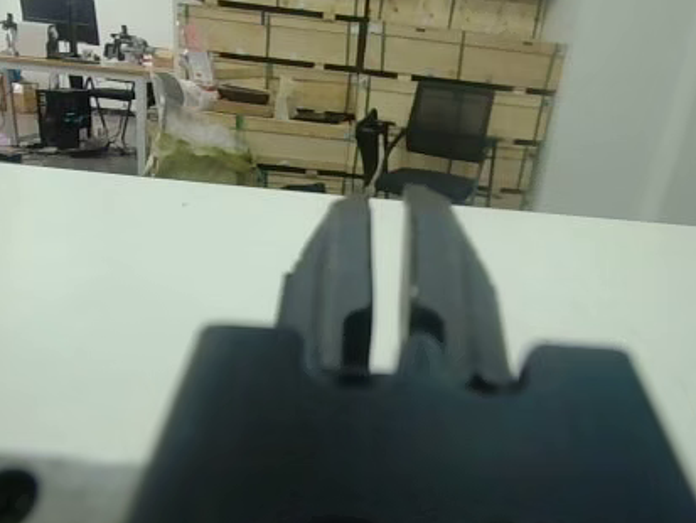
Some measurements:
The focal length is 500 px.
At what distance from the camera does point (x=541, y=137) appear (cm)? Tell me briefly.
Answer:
In this image, the depth of point (x=541, y=137) is roughly 236.5 cm.
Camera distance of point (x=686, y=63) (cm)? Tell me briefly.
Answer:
Looking through the camera, point (x=686, y=63) is about 205.8 cm away.
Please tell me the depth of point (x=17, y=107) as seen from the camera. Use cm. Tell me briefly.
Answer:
Seen from the camera, point (x=17, y=107) lies at a depth of 331.2 cm.
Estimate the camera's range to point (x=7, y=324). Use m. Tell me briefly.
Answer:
Measured from the camera, point (x=7, y=324) is 0.309 m away.
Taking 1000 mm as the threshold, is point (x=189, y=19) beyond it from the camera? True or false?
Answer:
true
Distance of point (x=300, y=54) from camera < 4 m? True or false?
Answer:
true
